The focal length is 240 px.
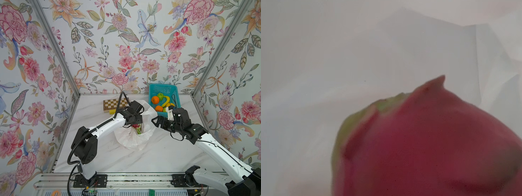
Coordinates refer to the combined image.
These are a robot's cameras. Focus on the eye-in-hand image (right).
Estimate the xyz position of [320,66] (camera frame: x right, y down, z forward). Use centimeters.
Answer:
(-5.7, -2.7, 22.9)

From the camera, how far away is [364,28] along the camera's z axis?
0.23 m

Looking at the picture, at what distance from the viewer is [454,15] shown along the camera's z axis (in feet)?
0.73

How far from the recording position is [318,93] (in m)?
0.23

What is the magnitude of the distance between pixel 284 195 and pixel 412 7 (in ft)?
0.61

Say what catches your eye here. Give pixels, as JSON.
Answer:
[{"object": "magenta dragon fruit", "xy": [451, 189]}]

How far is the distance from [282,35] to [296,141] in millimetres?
85

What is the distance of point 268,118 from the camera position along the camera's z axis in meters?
0.23

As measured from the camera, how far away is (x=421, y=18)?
0.738ft

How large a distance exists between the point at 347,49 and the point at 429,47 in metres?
0.07

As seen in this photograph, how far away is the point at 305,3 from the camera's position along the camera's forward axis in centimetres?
22.7

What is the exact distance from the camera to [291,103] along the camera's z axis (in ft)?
0.76

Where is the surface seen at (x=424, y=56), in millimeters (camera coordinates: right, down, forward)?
(32, -37, 227)

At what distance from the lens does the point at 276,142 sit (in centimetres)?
23.3
